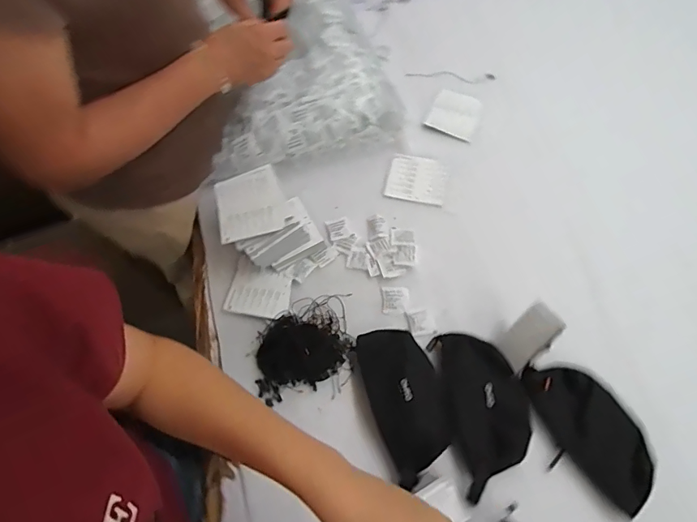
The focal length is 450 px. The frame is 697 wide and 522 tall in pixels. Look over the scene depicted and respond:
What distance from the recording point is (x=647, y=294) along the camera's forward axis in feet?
2.516

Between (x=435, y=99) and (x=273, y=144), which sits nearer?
(x=273, y=144)

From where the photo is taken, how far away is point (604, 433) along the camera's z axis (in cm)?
57.5

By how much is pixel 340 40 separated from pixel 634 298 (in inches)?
26.94

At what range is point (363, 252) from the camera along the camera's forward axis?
2.374ft

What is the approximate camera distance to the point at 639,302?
770mm

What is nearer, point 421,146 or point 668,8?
point 421,146

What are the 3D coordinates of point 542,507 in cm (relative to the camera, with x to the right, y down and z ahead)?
(24.2, 30.9, 56.5)

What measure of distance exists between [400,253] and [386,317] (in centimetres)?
10.4

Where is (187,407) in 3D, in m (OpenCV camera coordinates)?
(-0.139, 0.126, 0.390)

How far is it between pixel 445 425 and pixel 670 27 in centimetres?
113.8

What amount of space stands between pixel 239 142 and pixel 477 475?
60.9 centimetres

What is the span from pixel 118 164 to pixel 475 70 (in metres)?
0.664

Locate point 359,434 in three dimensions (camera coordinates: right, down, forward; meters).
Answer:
(0.015, 0.239, 0.623)

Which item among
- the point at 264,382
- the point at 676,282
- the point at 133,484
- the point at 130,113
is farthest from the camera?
the point at 676,282

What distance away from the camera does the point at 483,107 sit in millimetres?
857

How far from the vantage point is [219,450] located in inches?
15.40

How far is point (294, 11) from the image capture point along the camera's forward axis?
0.815 m

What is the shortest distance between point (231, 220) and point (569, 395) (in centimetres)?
52.9

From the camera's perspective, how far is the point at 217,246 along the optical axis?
2.418 ft

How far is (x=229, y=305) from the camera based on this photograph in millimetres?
690

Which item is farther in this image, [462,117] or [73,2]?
[462,117]

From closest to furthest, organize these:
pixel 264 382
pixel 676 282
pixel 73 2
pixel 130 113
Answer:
pixel 73 2, pixel 130 113, pixel 264 382, pixel 676 282
